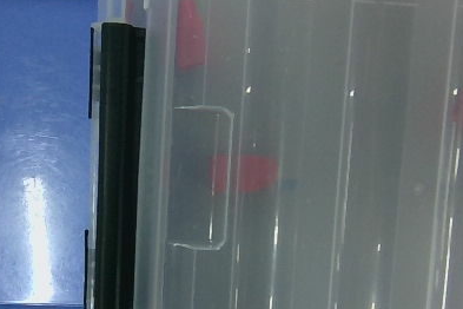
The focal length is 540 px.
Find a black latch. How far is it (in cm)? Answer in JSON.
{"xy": [123, 41], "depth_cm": 31.3}
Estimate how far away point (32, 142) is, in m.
0.486
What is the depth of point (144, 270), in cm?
32.8
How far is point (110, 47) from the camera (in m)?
0.313
